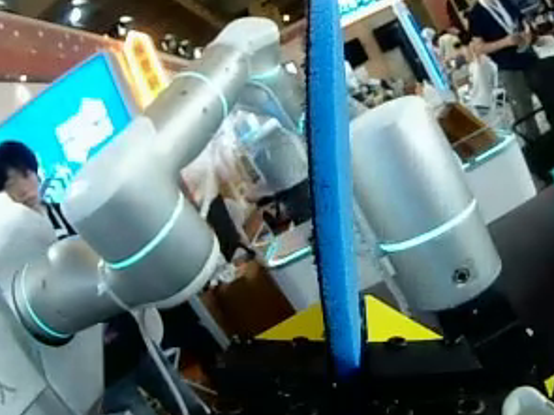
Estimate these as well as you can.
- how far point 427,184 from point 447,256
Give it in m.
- About 0.06 meters.
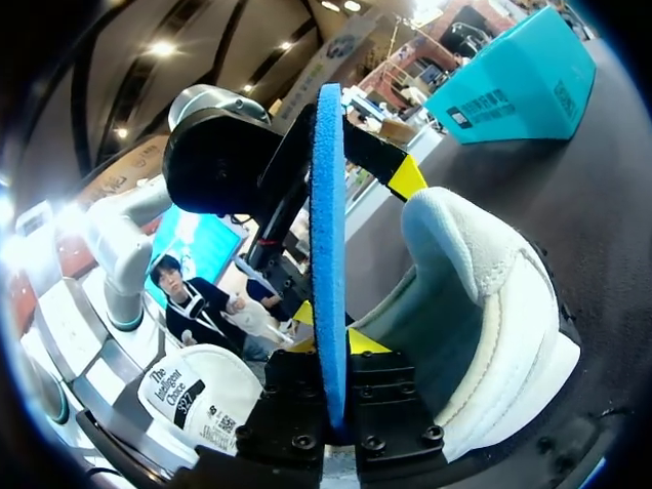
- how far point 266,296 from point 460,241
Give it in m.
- About 2.06 meters.
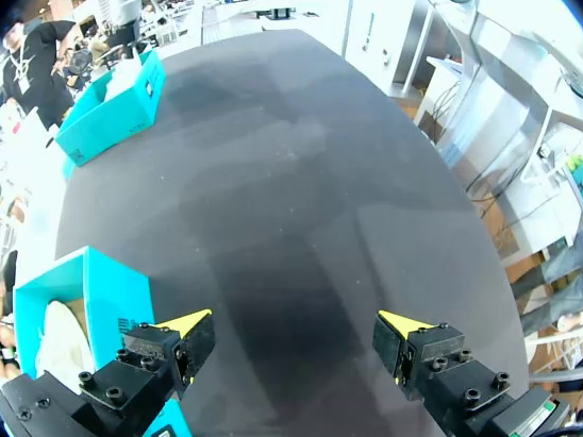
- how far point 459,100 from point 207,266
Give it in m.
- About 0.96 meters.
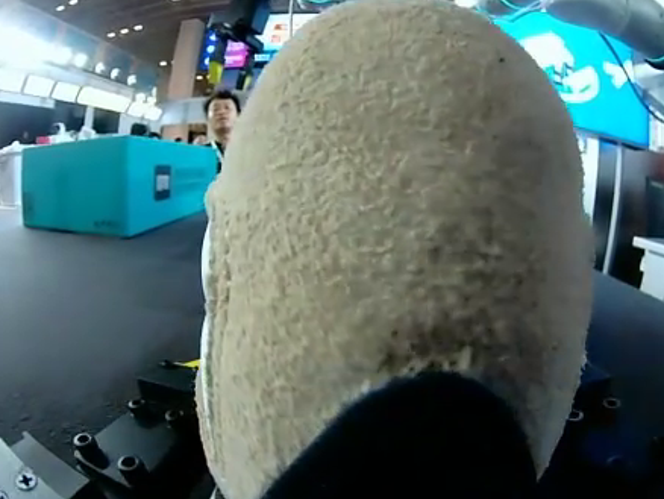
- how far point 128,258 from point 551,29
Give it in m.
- About 1.92 meters.
